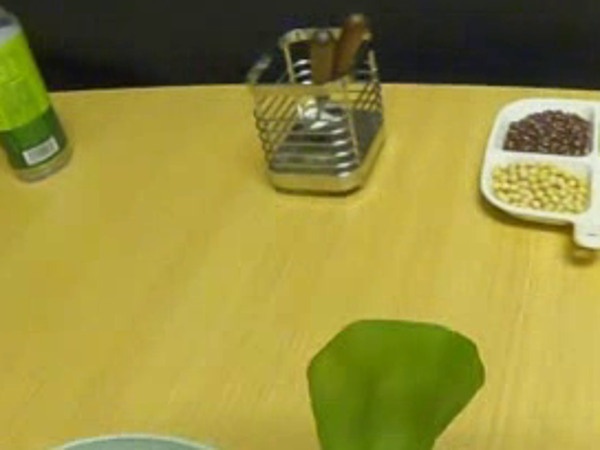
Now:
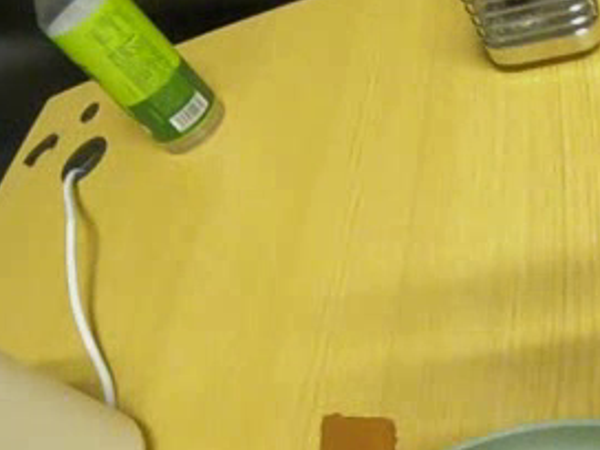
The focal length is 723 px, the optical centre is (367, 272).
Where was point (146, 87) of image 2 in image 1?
[14, 121]
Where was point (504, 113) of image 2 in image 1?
[262, 223]
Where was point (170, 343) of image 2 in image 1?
out of view
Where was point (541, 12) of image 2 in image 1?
[326, 151]
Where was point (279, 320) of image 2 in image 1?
[30, 331]
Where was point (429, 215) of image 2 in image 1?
[168, 283]
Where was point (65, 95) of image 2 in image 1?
out of view
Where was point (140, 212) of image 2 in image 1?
out of view
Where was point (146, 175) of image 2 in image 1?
out of view
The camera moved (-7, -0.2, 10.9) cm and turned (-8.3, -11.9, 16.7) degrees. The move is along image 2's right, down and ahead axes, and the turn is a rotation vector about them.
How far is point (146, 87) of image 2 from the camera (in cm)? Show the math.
Same point in image 1: (14, 121)
Lens distortion: too large to triangulate
Depth by eye ≈ 49.1 cm
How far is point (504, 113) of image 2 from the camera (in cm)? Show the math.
Same point in image 1: (262, 223)
Lens distortion: too large to triangulate
Depth by eye ≈ 41.0 cm
